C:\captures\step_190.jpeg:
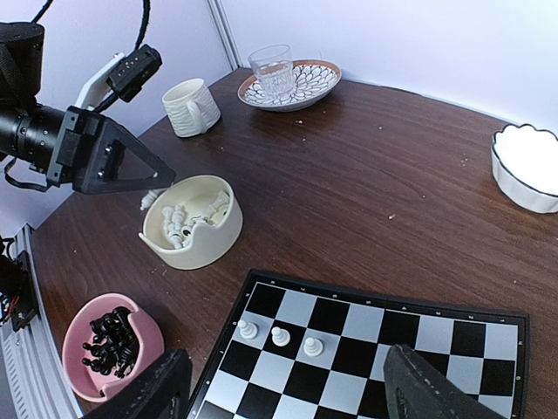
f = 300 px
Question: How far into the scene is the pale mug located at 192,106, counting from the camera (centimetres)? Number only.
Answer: 48.7

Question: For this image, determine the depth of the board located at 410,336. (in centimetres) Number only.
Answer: 21.8

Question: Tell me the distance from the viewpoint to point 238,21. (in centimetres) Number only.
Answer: 68.8

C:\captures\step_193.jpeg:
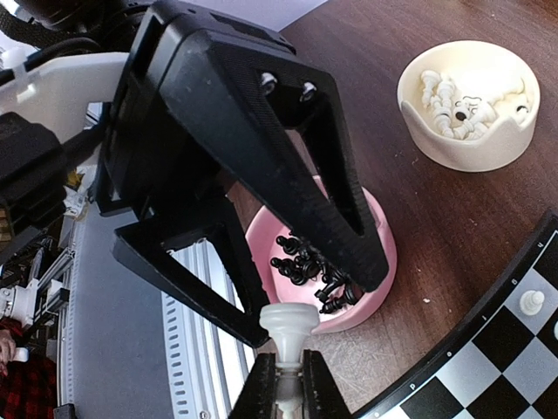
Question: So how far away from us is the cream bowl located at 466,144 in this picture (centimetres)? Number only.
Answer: 18.1

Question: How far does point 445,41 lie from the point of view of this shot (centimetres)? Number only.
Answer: 27.5

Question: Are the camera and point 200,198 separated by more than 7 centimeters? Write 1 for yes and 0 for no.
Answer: 1

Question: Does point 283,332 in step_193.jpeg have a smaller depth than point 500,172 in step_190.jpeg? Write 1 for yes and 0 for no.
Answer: 1

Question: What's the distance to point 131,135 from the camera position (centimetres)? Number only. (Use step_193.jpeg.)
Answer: 8.4

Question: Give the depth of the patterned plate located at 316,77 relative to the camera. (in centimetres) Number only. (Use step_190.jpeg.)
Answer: 57.7

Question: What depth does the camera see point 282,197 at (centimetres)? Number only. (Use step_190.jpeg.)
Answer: 38.6

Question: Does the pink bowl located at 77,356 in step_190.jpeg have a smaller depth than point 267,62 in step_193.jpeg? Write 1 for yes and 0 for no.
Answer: 0

